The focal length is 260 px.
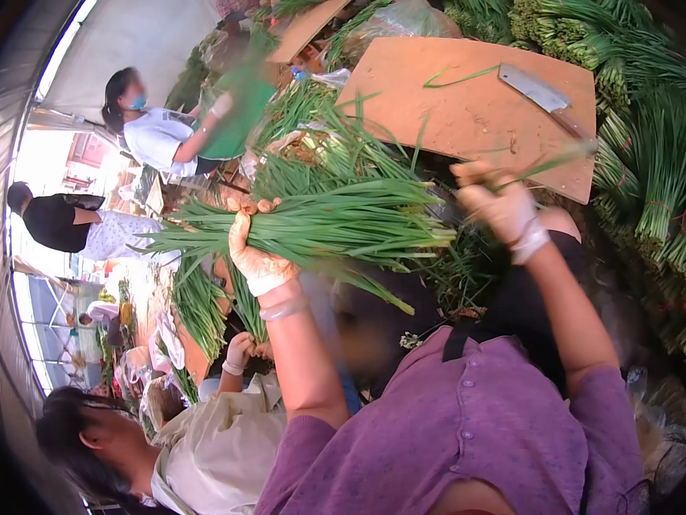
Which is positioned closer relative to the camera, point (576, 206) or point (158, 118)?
point (576, 206)

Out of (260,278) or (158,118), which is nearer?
(260,278)

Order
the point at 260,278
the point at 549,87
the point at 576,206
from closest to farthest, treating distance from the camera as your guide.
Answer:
the point at 260,278 → the point at 549,87 → the point at 576,206

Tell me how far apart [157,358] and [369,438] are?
4.441ft

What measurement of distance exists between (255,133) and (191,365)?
1.004 meters

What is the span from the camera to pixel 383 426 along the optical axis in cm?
22.3

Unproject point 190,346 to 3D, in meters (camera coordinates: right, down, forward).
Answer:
(-0.630, 0.365, 0.906)

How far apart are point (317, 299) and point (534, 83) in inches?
29.77

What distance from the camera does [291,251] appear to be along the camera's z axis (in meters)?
0.337

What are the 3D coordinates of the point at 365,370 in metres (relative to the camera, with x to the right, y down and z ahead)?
(0.056, 0.300, 0.652)

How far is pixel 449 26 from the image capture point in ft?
2.529

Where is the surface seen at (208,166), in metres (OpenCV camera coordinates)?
(-0.679, -0.445, 1.138)

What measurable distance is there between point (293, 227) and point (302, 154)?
1.328 ft

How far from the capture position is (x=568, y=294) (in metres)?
0.223

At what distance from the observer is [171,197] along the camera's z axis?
1894 millimetres

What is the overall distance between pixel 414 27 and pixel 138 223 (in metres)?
1.712

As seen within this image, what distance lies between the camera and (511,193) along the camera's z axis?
25.7cm

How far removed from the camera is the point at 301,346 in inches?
13.11

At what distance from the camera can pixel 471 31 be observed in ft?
2.601

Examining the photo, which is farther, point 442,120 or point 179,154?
point 179,154

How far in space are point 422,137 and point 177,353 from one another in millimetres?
1225

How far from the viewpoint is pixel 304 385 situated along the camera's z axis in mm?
325

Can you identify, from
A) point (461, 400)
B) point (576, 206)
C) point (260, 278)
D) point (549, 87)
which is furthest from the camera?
point (576, 206)
